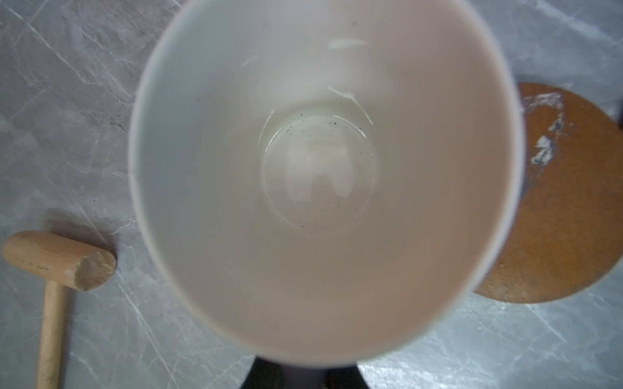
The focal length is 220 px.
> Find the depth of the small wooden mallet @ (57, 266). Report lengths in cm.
14.9 cm.
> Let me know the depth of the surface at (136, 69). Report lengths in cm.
17.2 cm.
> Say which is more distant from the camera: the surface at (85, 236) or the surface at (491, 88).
The surface at (85, 236).
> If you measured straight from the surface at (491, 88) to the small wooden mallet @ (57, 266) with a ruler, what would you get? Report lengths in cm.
24.2 cm.
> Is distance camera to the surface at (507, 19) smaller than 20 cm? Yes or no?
Yes.
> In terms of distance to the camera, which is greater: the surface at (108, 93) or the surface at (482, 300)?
The surface at (108, 93).
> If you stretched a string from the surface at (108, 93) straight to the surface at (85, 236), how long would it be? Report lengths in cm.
11.1 cm.
